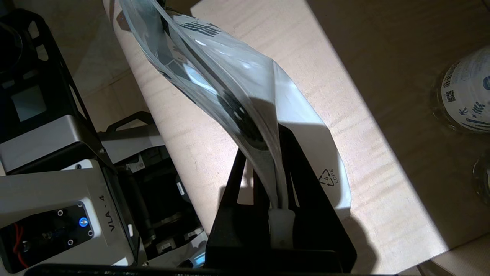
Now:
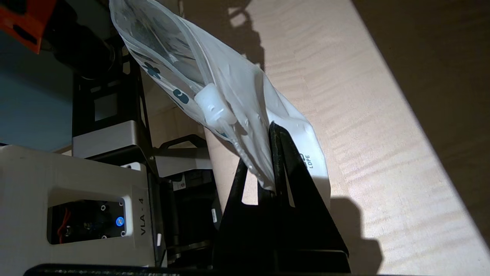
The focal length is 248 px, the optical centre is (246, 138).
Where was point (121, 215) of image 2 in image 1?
[84, 216]
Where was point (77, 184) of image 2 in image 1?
[23, 204]
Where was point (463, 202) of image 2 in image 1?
[394, 154]
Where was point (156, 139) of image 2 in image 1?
[99, 123]
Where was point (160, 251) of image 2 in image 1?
[134, 240]
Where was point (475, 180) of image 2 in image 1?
[402, 134]
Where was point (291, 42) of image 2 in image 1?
[229, 16]
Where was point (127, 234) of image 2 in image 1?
[95, 234]
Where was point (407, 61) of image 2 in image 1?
[342, 28]
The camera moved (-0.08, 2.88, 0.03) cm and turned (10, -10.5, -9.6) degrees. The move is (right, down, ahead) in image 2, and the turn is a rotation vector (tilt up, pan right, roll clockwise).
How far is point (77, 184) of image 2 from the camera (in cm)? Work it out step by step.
Same point in image 1: (23, 204)
Lens distortion: small
With the camera's turn undone = (23, 204) rotated by (-10, 10.5, 9.6) degrees = (76, 208)
Shift in y = 208 − 184 = 24 px
Pixels from centre = 208 − 138 = 70 px
Depth = (focal length × move down − pixels from centre × move ahead) / shift = (248 × 2.88 − 70 × 0.03) / 24 = (714.24 − 2.1) / 24 = 712.14 / 24 = 29.7 cm
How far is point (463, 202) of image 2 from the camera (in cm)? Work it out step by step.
Same point in image 1: (394, 154)
Lens distortion: small
With the camera's turn undone = (394, 154) rotated by (-10, 10.5, 9.6) degrees = (462, 238)
Shift in y = 238 − 202 = 36 px
Pixels from centre = 238 − 138 = 100 px
Depth = (focal length × move down − pixels from centre × move ahead) / shift = (248 × 2.88 − 100 × 0.03) / 36 = (714.24 − 3) / 36 = 711.24 / 36 = 19.8 cm
